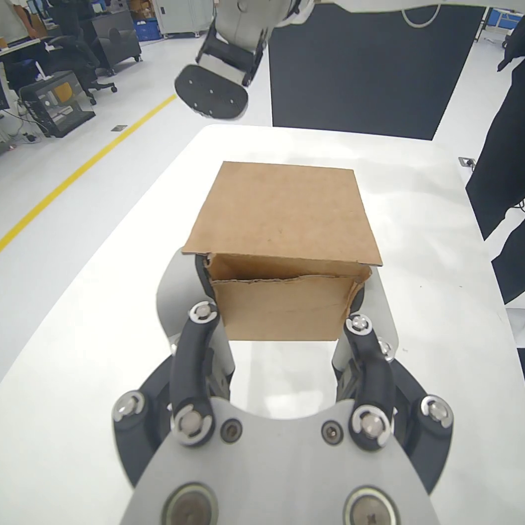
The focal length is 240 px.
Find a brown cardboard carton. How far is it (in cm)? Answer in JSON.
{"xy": [280, 214], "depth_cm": 11.4}
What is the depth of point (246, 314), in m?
0.118
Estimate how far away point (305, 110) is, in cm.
105.6
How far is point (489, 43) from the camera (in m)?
4.004
